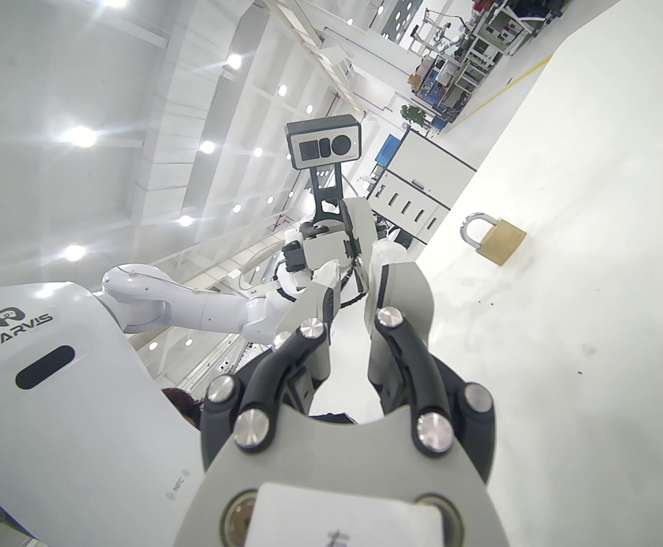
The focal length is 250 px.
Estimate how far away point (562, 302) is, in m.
0.169
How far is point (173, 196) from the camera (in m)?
3.526
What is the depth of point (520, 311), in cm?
20.2
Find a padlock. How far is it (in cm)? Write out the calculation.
Pixel: (503, 238)
Edge pixels: (479, 253), (500, 219)
Apparent size = √((500 - 479)² + (253 - 219)²) = 40 px
Real size ≈ 4.1 cm
Depth = focal length · real size / apparent size = 250 · 4.1 / 40 = 25.6 cm
